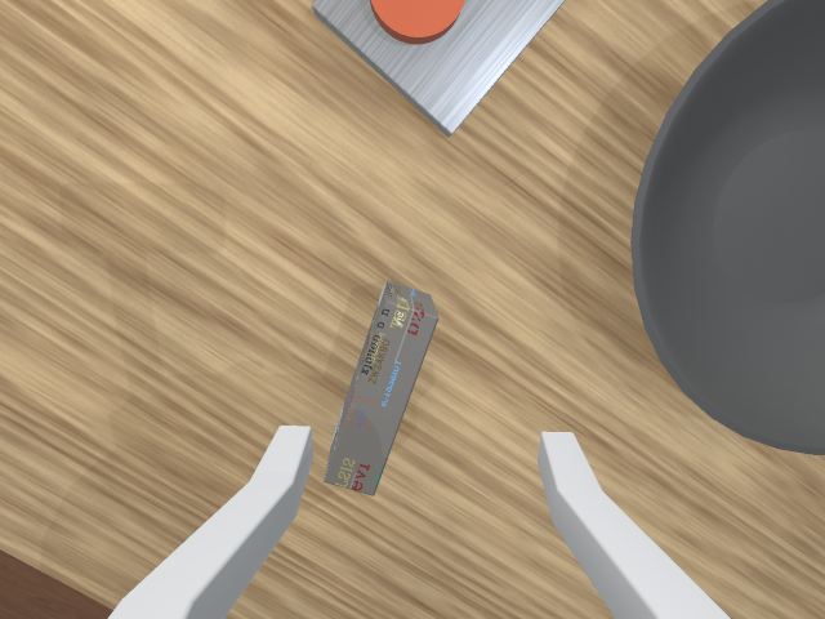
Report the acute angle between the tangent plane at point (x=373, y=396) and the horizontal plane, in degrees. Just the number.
0
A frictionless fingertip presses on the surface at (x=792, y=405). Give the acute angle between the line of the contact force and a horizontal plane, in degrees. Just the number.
39
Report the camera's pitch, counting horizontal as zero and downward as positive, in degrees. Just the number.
77
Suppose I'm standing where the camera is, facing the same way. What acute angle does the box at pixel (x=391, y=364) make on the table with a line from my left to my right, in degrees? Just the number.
71
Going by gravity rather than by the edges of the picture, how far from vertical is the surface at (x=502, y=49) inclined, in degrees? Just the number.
90
